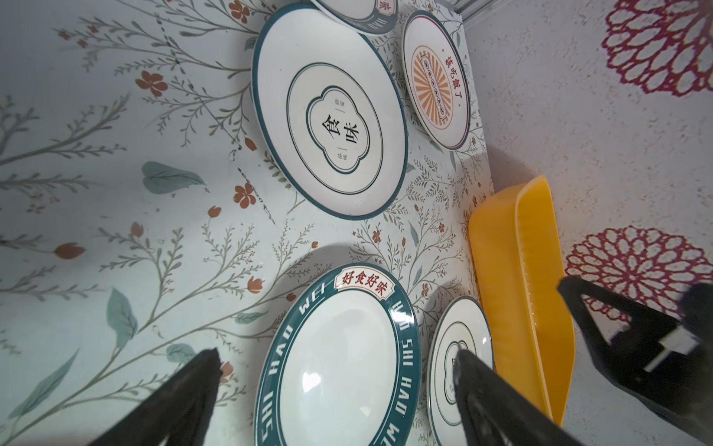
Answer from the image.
Suppose two grippers wait at opposite side edges of the image. Which one, left or right, has the shorter reach to the yellow plastic bin at (516, 251)? Answer: right
In a top-bottom mirrored copy of this photo, which side shows the yellow plastic bin at (516, 251), left or right? Answer: right
